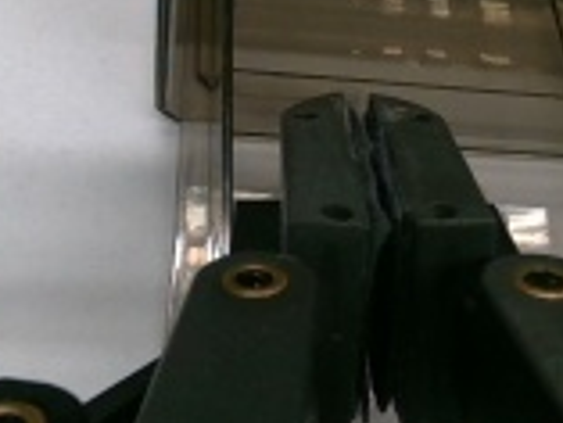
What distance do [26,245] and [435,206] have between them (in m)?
0.074

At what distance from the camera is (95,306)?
4.79 inches

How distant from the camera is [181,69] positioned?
129 millimetres

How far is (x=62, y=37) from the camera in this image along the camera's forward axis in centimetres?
14.7

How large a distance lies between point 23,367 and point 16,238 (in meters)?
0.021

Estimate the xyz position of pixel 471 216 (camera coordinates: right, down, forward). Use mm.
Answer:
(18, 0, 75)

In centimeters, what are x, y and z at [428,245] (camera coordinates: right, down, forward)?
(1.4, 0.3, 7.4)

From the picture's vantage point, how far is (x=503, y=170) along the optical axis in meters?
0.145

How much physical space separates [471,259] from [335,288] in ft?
0.044

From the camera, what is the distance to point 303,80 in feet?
0.452

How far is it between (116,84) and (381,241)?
0.264ft

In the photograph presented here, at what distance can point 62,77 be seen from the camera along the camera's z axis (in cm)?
14.2

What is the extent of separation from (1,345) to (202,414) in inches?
2.90

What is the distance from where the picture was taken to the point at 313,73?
0.447ft

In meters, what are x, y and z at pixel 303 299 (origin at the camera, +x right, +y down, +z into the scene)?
(0.002, 0.007, 0.063)

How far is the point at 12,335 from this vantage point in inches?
4.64

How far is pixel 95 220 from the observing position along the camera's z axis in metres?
0.129
